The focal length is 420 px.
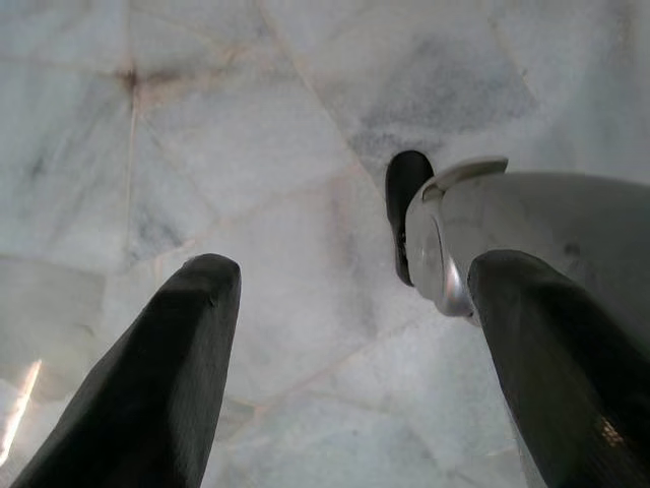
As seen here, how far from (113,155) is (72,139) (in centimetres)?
7.1

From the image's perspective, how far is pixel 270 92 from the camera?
1.923ft

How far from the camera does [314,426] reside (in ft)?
2.183

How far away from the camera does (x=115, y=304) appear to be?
2.206 ft

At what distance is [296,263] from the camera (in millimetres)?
625

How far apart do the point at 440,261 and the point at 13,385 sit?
31.95 inches

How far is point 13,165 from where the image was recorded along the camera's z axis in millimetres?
653

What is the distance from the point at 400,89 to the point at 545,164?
0.227 m

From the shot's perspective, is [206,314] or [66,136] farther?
[66,136]

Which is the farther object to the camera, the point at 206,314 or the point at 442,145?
the point at 442,145

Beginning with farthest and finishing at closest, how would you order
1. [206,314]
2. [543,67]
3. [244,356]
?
1. [244,356]
2. [543,67]
3. [206,314]

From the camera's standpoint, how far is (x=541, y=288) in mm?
76

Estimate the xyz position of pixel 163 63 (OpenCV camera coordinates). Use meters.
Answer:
(-0.245, -0.260, 0.595)

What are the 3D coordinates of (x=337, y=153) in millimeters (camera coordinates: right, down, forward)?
(11, -127, 591)

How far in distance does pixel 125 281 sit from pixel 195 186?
201 millimetres

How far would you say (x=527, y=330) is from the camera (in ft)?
0.246

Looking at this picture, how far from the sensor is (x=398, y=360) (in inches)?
24.76

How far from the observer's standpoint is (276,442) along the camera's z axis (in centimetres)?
68.0

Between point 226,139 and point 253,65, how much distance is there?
11.2cm

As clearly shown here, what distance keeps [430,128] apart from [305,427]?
507mm

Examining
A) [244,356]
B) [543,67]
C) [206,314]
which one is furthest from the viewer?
[244,356]

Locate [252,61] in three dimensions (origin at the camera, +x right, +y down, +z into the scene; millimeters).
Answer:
(-111, -257, 582)

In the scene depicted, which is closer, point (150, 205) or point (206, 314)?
point (206, 314)
